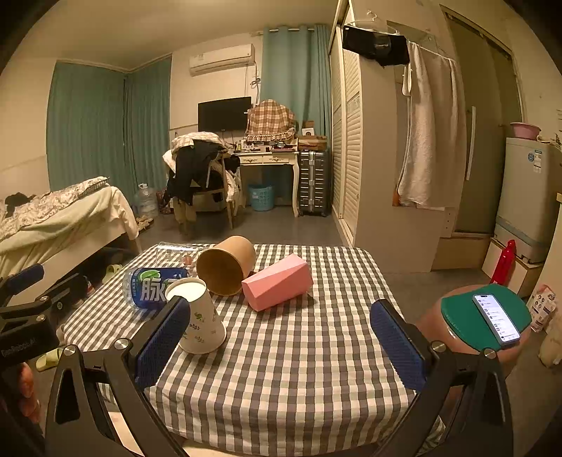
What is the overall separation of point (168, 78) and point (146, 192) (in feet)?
5.855

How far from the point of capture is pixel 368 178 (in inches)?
41.45

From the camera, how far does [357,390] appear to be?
177 mm

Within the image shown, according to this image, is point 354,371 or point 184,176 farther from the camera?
point 184,176

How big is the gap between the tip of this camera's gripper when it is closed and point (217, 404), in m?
0.156

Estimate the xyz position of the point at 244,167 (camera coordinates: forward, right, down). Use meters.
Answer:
(2.604, -0.460, -0.864)

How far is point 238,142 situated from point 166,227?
4.128 feet

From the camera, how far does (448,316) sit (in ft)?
1.000

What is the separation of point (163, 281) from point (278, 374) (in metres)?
0.203

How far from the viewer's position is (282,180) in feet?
8.330

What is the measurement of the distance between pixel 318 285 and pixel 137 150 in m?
3.690

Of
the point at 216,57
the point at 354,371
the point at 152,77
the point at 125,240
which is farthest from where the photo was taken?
the point at 152,77

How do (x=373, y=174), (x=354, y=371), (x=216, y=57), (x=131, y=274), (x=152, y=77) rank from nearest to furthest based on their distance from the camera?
(x=354, y=371) → (x=131, y=274) → (x=373, y=174) → (x=216, y=57) → (x=152, y=77)

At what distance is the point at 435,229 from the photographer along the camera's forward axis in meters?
1.105

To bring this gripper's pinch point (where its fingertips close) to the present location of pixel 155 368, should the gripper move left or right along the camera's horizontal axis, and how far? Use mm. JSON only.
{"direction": "left", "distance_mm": 50}

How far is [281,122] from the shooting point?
2.244 meters

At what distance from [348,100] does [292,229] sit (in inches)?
50.19

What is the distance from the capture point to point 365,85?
860 millimetres

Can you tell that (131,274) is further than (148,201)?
No

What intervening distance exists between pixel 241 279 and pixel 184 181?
1408 millimetres

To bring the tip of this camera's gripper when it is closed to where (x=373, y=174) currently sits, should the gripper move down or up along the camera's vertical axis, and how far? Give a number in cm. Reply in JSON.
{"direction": "up", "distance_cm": 36.1}

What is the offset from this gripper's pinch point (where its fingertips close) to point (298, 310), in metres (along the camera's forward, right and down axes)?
(0.181, 0.024, 0.075)

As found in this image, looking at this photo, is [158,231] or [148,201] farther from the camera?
[148,201]

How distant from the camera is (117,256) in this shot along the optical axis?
56.10 inches

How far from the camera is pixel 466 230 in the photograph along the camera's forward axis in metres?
1.113

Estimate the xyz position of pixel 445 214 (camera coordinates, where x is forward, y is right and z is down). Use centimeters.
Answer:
(107.5, 103.2, -13.5)

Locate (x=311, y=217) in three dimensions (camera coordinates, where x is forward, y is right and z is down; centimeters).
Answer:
(231.6, 32.0, -20.0)
